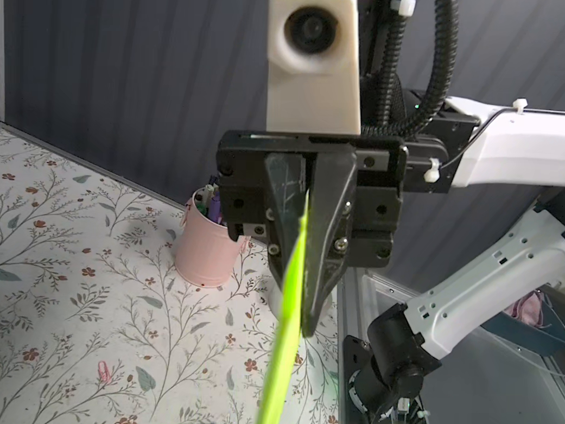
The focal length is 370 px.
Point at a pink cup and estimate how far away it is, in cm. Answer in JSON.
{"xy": [205, 250], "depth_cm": 52.8}
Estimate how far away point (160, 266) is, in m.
0.558
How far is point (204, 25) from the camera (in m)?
0.593
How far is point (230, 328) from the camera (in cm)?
53.1
